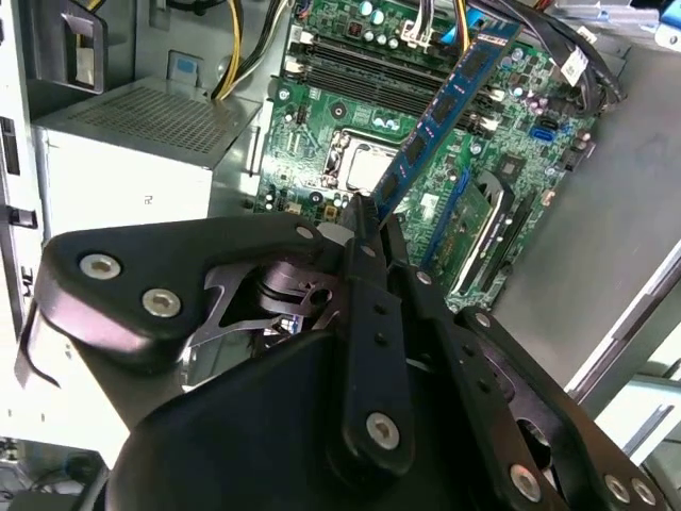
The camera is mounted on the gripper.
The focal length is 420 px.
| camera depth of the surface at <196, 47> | 31.0cm |
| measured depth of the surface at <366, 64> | 30.0cm |
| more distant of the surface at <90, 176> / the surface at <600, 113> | the surface at <600, 113> |
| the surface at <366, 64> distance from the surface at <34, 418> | 58.2cm |
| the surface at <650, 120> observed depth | 27.5cm |
